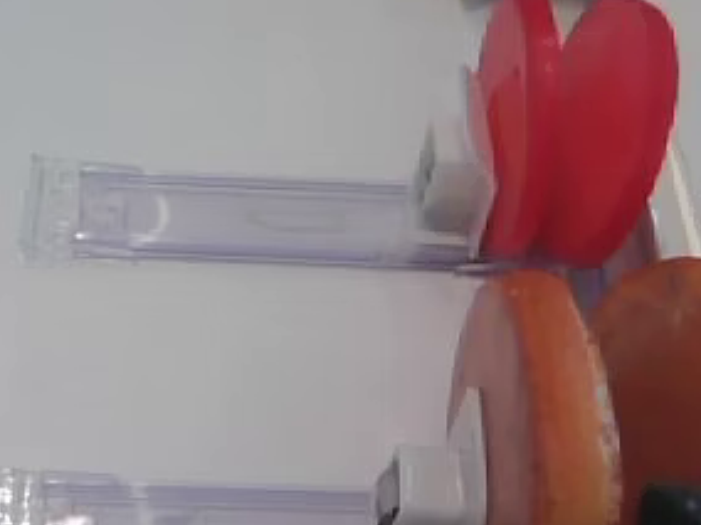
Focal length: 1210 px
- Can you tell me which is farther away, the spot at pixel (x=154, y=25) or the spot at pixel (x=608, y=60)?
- the spot at pixel (x=154, y=25)
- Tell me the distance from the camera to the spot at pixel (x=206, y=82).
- approximately 43.5 cm
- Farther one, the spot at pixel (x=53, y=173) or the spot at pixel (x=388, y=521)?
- the spot at pixel (x=53, y=173)
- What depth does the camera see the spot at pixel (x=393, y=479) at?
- approximately 30.8 cm
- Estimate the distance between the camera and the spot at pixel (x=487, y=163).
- approximately 36.4 cm
